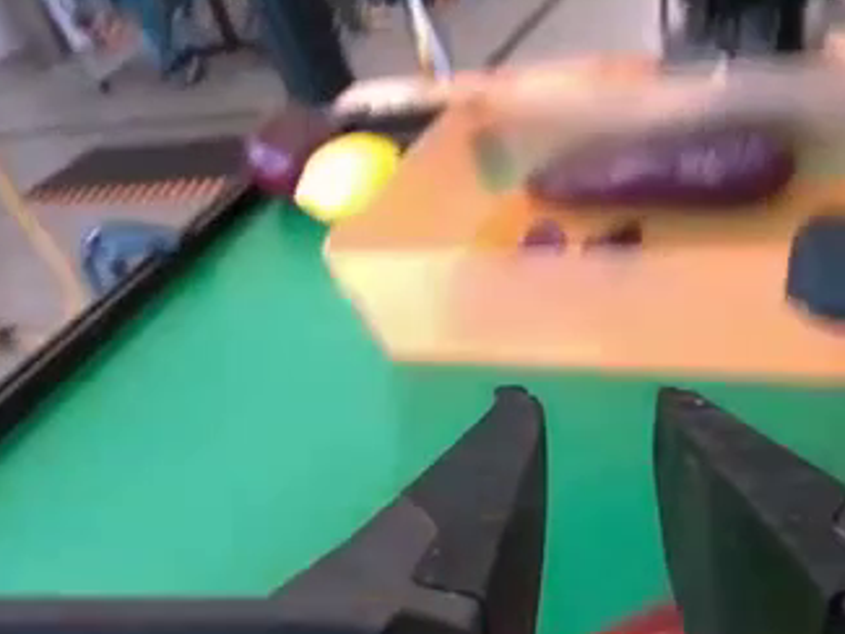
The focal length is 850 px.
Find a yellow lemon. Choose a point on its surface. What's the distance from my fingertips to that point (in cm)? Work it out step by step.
Where the fingertips would meet: at (602, 422), depth ≈ 11.0 cm
Yellow lemon: at (352, 162), depth ≈ 55.9 cm
Ahead = object depth - fingertip depth = 55.9 - 11.0 = 44.9 cm
Right of the fingertips ≈ -12.4 cm
Down from the fingertips ≈ -9.4 cm
Total distance = sqrt(ahead^2 + right^2 + down^2) = sqrt(44.9^2 + (-12.4)^2 + (-9.4)^2) = 47.5 cm
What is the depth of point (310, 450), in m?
0.380
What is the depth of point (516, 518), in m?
0.071
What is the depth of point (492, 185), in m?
0.532
